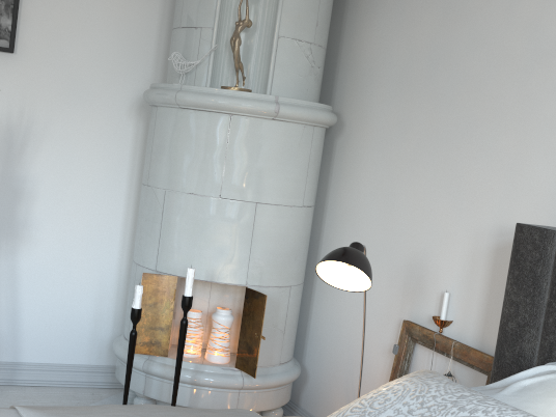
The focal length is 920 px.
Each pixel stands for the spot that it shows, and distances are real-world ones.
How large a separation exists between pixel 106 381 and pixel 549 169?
2212 millimetres

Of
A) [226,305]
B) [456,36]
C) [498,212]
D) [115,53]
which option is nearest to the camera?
[498,212]

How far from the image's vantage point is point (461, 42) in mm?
3140

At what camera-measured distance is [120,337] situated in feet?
12.3

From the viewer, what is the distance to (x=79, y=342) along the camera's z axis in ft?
13.2

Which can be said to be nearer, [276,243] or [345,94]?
[276,243]

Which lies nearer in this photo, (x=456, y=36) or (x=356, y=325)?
(x=456, y=36)

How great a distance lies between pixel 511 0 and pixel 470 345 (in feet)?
3.52

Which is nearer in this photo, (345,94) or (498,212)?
(498,212)

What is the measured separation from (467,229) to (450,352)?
15.4 inches

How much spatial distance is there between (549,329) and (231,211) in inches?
53.4

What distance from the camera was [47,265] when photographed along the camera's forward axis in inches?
154

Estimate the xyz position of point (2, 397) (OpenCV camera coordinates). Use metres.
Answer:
(-1.13, 0.78, 3.67)

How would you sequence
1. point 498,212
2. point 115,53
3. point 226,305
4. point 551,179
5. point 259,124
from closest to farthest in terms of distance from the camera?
point 551,179 → point 498,212 → point 259,124 → point 226,305 → point 115,53

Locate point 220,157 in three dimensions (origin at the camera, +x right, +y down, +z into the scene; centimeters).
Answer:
(-21, -19, 339)

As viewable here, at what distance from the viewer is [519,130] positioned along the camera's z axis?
283 cm

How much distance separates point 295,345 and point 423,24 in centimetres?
148

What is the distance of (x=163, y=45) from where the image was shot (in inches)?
158

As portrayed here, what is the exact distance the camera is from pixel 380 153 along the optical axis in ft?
11.6

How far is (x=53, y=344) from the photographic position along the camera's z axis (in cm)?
396

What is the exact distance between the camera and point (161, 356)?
347cm

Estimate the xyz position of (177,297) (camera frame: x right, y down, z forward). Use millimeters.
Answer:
(-400, 355, 3656)

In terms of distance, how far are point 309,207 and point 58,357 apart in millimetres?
1319
